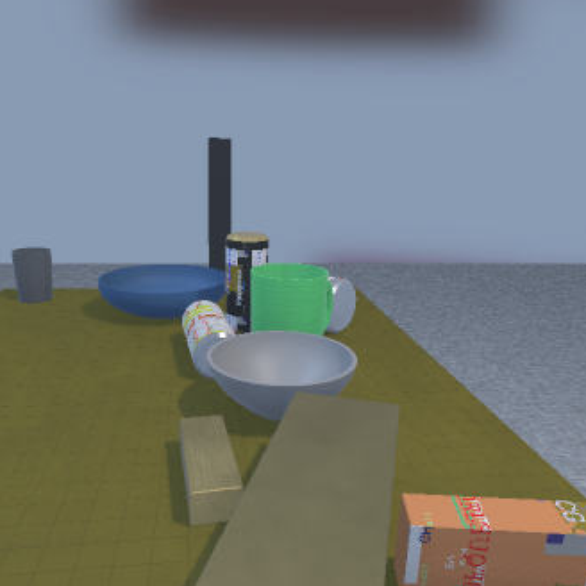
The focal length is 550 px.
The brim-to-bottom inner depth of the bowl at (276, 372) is 5 cm.
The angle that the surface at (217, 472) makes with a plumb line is 90 degrees.
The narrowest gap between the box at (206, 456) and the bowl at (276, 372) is 2 cm.
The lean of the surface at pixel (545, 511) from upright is 90 degrees.
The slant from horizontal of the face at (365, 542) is 0 degrees.
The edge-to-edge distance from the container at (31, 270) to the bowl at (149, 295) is 10 cm.
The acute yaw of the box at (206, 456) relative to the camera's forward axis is 16 degrees.
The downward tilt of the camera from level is 15 degrees.
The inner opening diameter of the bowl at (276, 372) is 13 cm.
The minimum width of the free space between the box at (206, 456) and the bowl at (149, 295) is 30 cm.
